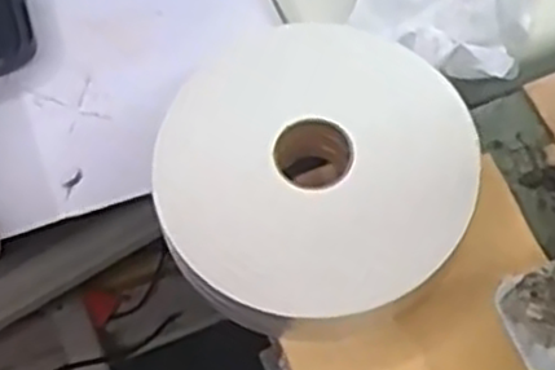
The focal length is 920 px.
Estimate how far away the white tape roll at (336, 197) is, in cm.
49.1
